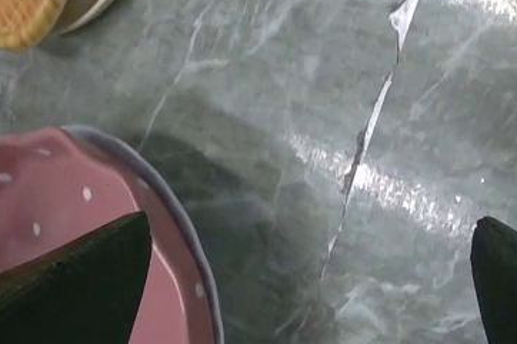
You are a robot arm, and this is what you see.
The gripper should back off from the speckled pink plate seen at [40, 189]; which way should it move sideways? Answer: right
Should the white plate seen at [92, 136] go down or up in the frame in order to reach the speckled pink plate seen at [40, 189]? Answer: down
answer left or right: which way must the white plate seen at [92, 136] move to be horizontally centred in the image? Answer: right
Will the fingertips go beyond the white plate seen at [92, 136] if the gripper is pushed forward 2.3 in? Answer: no
